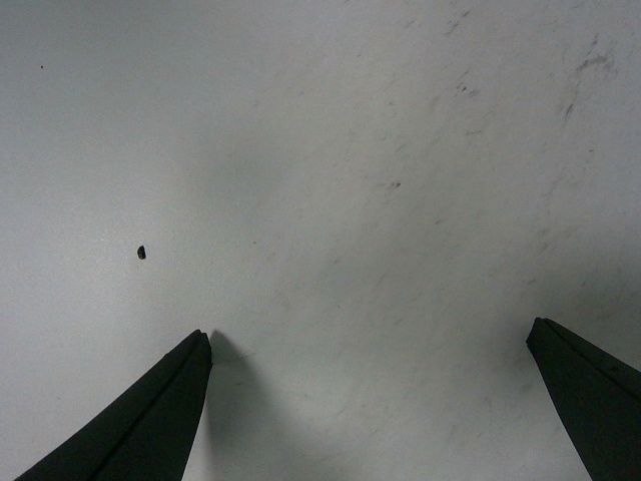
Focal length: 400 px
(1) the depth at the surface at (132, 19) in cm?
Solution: 11
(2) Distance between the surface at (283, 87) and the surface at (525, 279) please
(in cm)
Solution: 8
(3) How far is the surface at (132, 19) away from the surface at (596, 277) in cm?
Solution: 15
